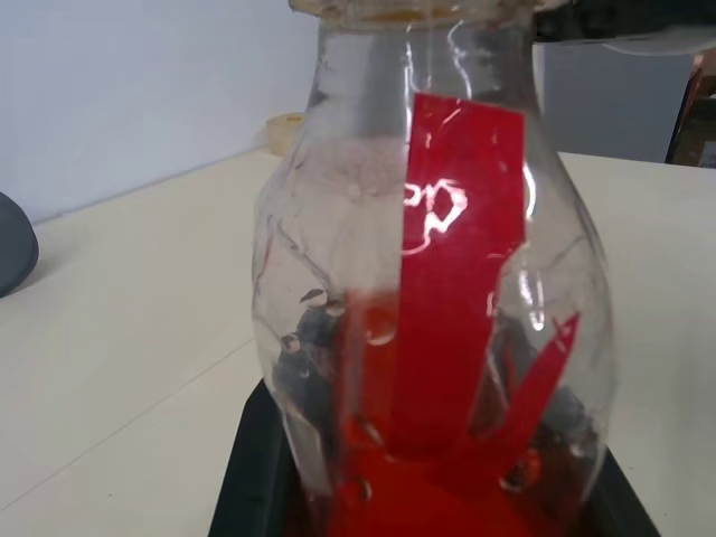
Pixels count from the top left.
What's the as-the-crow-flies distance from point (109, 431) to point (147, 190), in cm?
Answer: Around 46.4 centimeters
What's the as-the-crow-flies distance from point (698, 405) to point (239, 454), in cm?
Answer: Around 27.4 centimeters
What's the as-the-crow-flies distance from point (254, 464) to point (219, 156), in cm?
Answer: Around 74.1 centimeters
